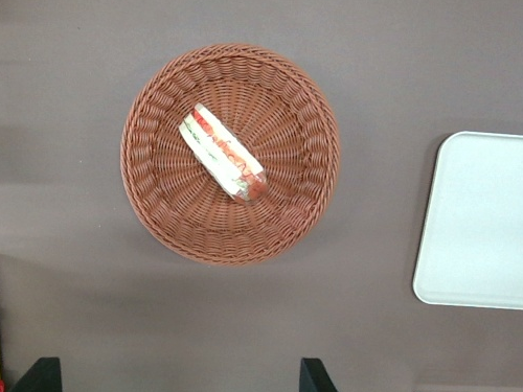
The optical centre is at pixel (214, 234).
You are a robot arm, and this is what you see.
Where would the sandwich be in the camera's coordinate system (x right, y up, z backward)? Give x, y, z in millimetres.

(10, 98, -496)

